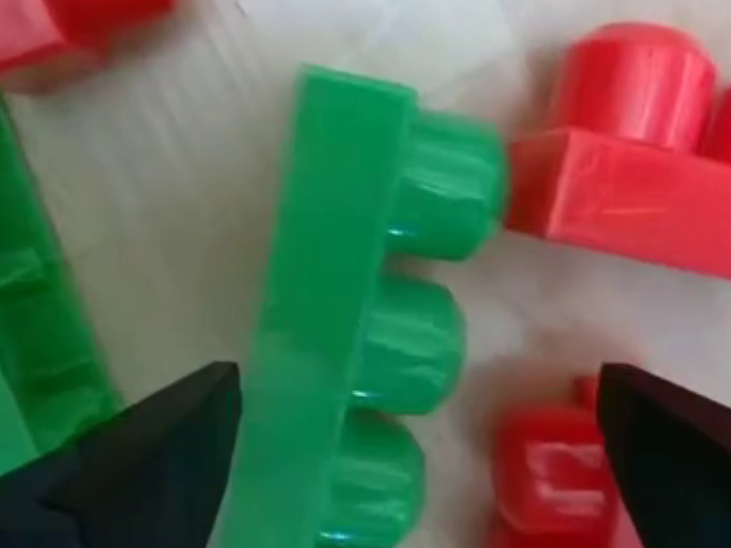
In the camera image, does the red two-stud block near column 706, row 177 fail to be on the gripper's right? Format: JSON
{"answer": "no"}
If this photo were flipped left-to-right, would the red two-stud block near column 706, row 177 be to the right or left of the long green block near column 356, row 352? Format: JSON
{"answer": "left"}
